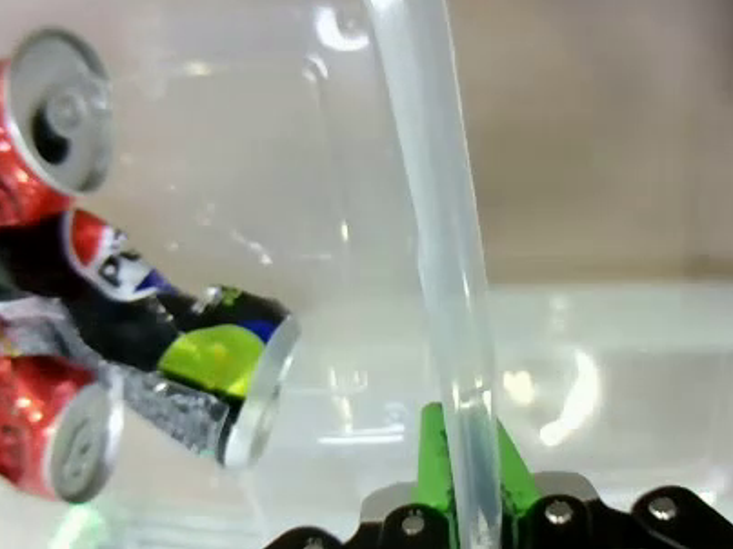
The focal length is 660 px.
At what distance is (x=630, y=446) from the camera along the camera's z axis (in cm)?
39.8

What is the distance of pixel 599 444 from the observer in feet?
1.319

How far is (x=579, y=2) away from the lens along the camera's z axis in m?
0.304

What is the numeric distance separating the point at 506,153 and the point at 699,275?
0.133 m

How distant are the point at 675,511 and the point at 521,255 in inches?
10.78

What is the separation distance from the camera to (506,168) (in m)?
0.345

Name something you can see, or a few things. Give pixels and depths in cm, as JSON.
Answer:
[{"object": "black can", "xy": [140, 320], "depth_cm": 18.9}]

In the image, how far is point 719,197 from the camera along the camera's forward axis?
1.065 ft

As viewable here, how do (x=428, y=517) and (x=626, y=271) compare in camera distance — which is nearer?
(x=428, y=517)

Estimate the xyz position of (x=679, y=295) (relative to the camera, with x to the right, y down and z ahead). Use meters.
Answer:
(0.178, 0.011, 0.347)

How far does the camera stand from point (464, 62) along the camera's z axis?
12.93 inches

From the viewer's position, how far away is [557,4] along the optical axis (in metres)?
0.306

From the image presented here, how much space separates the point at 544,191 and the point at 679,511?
268 millimetres

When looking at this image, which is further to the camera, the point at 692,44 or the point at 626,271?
the point at 626,271

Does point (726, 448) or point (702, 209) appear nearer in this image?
point (702, 209)

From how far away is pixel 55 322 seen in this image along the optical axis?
190 mm

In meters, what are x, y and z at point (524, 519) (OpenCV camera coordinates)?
(0.028, 0.044, 0.111)

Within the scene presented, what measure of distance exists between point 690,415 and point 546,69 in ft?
0.774
